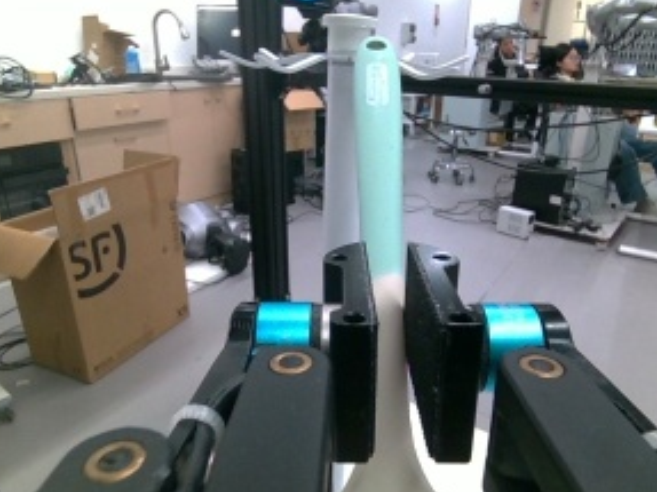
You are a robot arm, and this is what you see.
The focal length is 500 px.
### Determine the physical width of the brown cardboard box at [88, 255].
60 centimeters

